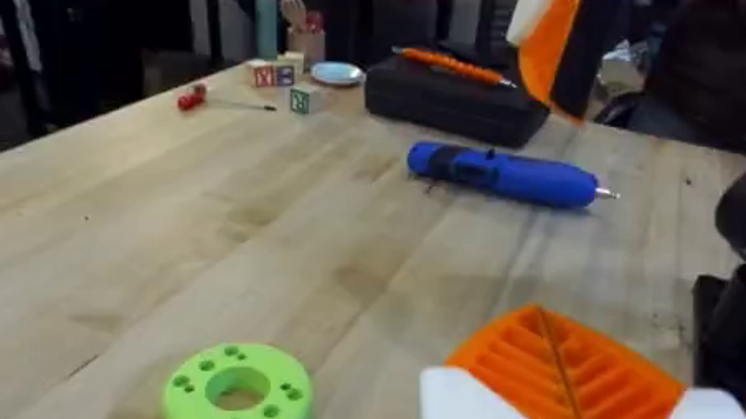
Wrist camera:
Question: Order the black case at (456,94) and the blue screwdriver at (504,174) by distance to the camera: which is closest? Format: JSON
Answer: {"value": "blue screwdriver"}

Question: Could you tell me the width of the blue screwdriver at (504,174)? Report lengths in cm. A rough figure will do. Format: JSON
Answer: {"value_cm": 4}

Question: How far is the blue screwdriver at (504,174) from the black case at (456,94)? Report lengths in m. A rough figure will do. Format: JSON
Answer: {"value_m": 0.19}

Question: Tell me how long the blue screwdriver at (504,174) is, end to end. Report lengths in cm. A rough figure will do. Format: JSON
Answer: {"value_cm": 23}

